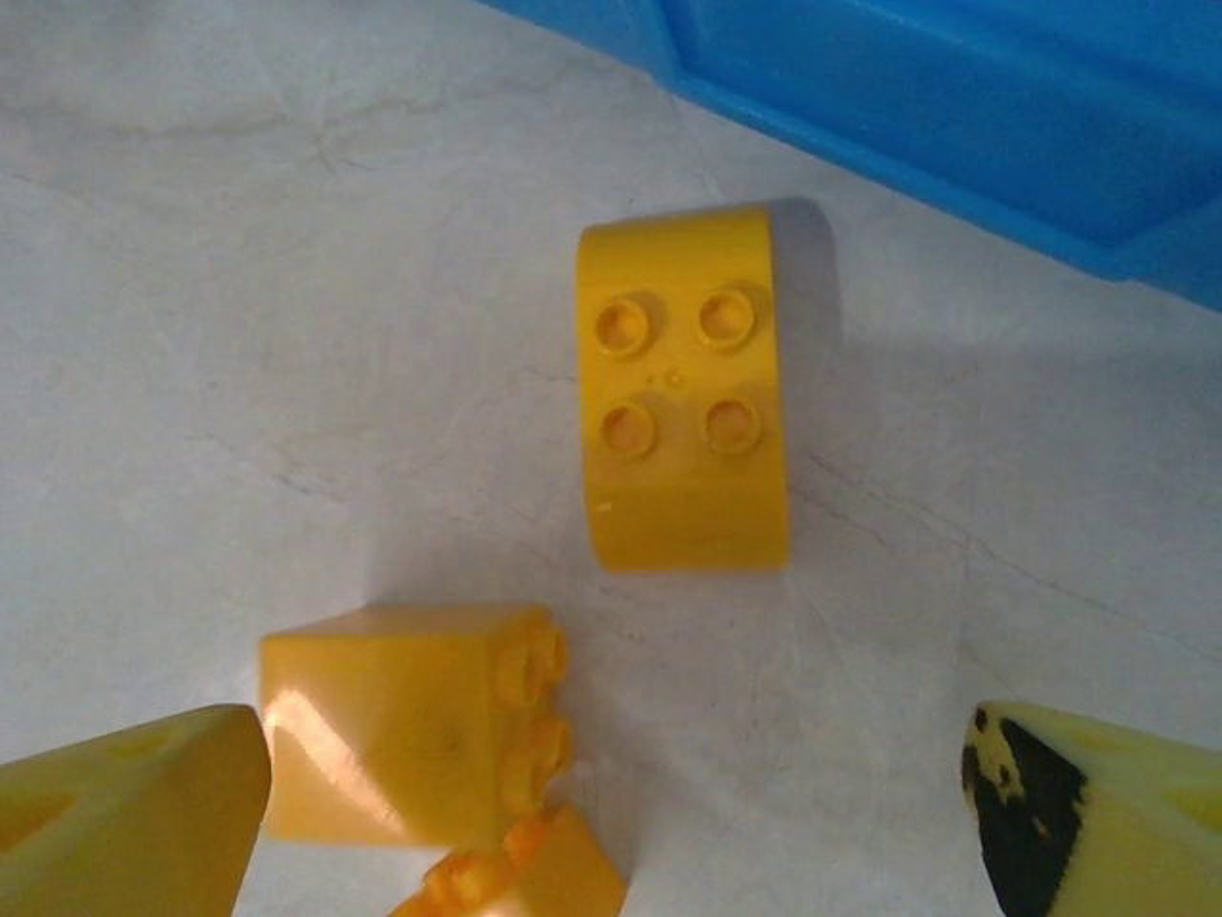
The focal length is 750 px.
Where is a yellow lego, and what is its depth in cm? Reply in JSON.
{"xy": [676, 304], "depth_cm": 11.8}
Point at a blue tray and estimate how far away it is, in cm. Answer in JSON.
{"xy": [1058, 123], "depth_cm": 7.8}
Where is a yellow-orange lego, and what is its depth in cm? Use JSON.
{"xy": [554, 870], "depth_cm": 11.9}
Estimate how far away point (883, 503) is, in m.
0.128
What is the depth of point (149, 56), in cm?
16.5
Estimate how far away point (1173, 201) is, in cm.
8.0
